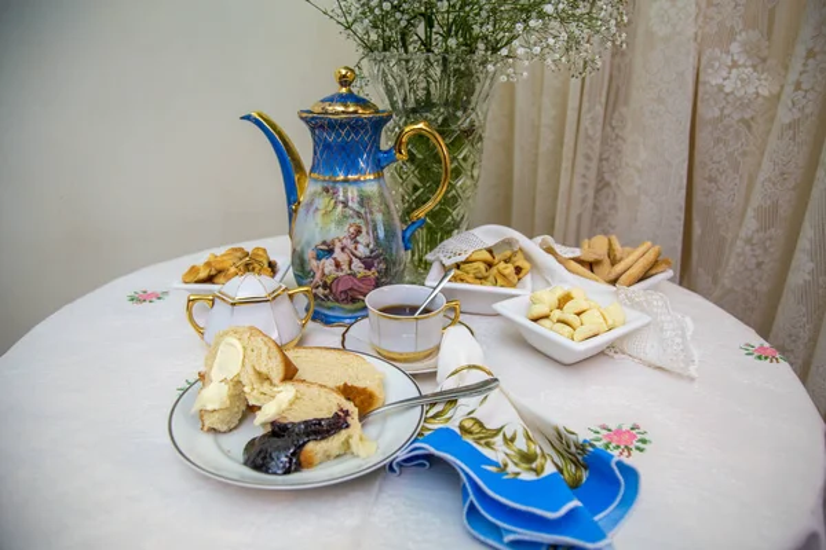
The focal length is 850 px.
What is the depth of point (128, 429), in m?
0.686
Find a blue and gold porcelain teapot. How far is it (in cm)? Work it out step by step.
Position in the image: (346, 200)
Edges: (343, 68), (348, 321)
Size in the image = √((348 - 343)² + (321 - 68)²) = 253 px
Physical size ≈ 25.1 cm
Depth = focal length · physical size / size in the image = 850 · 25.1 / 253 = 84.3 cm
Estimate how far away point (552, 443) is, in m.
0.650
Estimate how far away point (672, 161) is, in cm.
117.5
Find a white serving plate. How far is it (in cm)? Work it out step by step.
Position in the image: (331, 472)
Edges: (179, 453), (419, 425)
Size in the image = √((419 - 179)² + (453 - 425)²) = 242 px
Physical size ≈ 18.3 cm
Depth = focal length · physical size / size in the image = 850 · 18.3 / 242 = 64.3 cm
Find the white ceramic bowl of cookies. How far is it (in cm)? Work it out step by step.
Position in the image: (560, 341)
Edges: (493, 307), (647, 323)
Size in the image = √((647 - 493)² + (323 - 307)²) = 155 px
Physical size ≈ 14.2 cm
Depth = focal length · physical size / size in the image = 850 · 14.2 / 155 = 77.9 cm
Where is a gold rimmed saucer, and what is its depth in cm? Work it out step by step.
Position in the image: (364, 345)
Edges: (342, 334), (438, 362)
Size in the image = √((438 - 342)² + (362 - 334)²) = 100 px
Physical size ≈ 9.5 cm
Depth = focal length · physical size / size in the image = 850 · 9.5 / 100 = 80.8 cm
